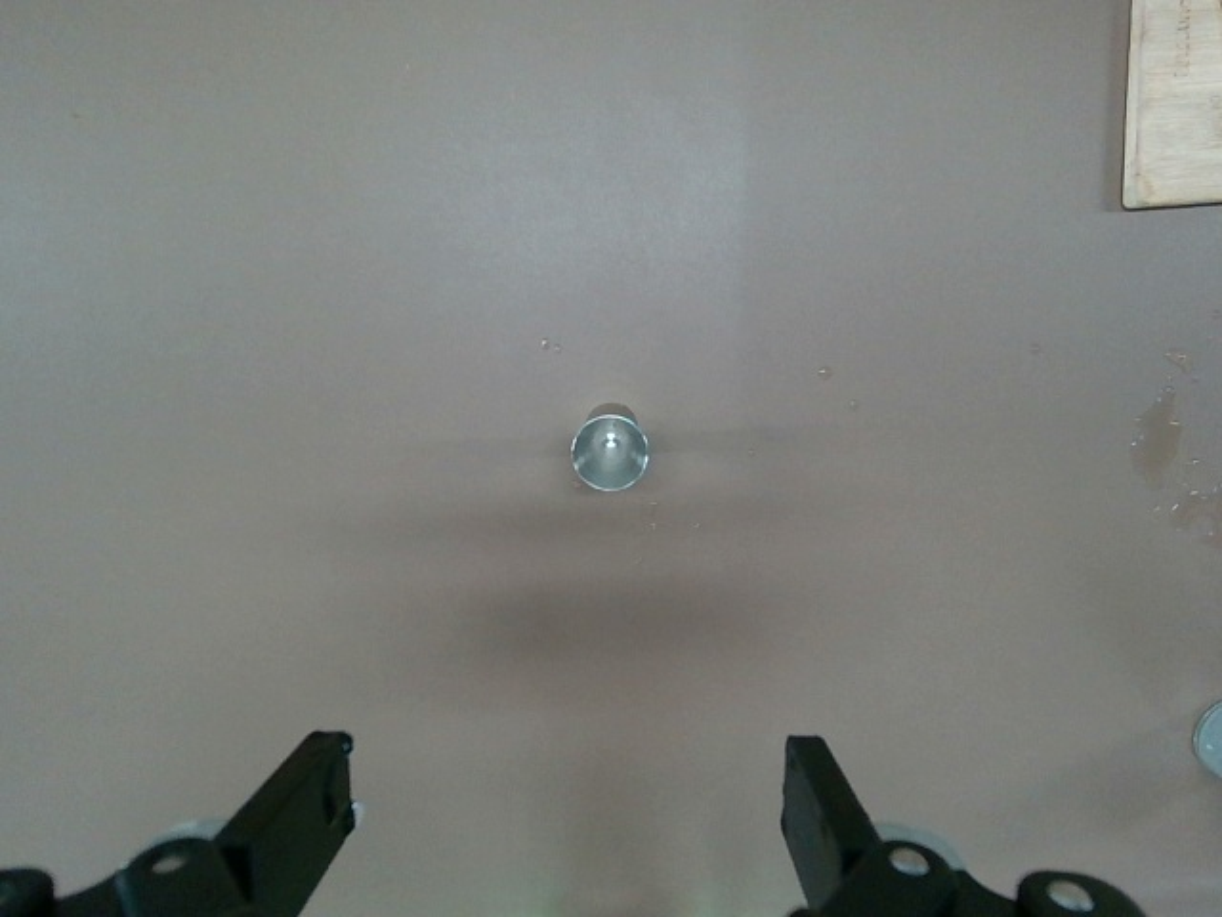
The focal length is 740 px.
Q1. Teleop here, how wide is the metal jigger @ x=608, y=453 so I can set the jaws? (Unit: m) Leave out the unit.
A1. 0.056

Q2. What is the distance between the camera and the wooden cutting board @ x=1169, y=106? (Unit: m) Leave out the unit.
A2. 0.515

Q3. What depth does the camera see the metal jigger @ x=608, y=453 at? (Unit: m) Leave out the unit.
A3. 0.537

